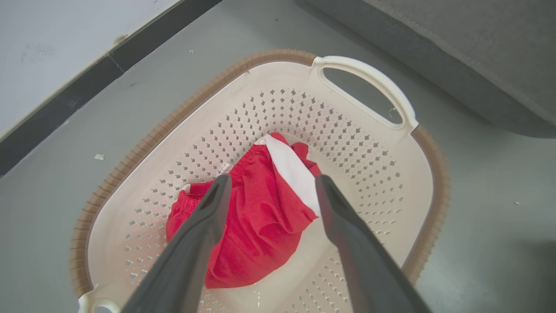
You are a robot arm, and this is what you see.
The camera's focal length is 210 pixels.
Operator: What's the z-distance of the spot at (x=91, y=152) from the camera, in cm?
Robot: roughly 33.7cm
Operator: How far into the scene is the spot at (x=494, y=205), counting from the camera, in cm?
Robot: roughly 32.4cm
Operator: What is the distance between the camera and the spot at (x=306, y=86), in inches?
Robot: roughly 8.5in
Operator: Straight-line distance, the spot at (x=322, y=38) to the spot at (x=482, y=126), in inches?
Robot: roughly 13.4in
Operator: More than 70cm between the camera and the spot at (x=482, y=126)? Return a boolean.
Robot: false
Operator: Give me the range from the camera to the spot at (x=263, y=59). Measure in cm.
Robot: roughly 20.1cm
